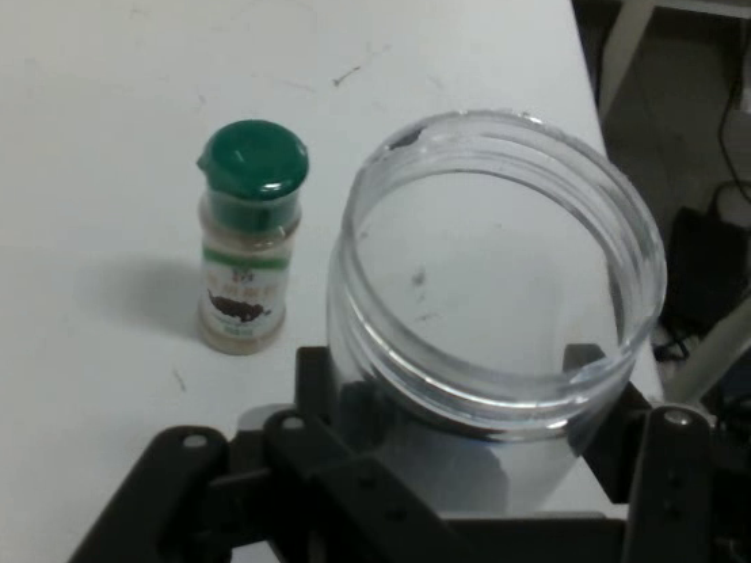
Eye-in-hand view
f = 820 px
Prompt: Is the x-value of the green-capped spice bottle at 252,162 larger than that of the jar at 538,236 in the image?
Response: No.

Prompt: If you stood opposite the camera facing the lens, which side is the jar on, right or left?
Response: Left.

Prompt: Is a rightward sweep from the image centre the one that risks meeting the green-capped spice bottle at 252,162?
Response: No.

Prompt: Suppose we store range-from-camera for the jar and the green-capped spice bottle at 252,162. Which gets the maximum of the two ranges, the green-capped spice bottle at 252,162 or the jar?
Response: The green-capped spice bottle.

